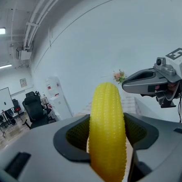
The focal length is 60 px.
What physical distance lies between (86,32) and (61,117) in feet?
6.479

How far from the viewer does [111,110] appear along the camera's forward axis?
81mm

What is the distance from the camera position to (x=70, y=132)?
5.5cm

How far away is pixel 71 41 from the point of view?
2.867 ft

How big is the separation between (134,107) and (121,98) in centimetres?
23.0

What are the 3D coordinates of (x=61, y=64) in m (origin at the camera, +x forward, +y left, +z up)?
(1.218, 0.632, 0.520)

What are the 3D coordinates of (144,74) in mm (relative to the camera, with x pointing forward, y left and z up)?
(130, -144, 43)

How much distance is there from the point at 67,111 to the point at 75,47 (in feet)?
5.246

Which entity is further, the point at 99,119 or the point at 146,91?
the point at 146,91

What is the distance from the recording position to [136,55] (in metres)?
0.480

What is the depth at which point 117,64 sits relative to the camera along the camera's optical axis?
25.12 inches

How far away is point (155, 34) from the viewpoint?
0.897 feet

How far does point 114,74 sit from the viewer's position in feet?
2.301

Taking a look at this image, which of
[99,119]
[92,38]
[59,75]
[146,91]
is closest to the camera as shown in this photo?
[99,119]

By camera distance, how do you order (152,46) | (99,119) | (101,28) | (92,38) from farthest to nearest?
(92,38) → (101,28) → (152,46) → (99,119)

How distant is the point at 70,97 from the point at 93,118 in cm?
143.9

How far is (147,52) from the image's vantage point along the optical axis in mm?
407

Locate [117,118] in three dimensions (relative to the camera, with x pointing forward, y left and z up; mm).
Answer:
(77, -35, -38)

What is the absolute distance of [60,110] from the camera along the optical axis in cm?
162.5

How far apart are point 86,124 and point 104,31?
0.905m

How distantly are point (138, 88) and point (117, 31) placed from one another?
2.552ft

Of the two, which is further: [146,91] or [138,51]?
[138,51]

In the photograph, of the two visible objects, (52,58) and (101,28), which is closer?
(101,28)
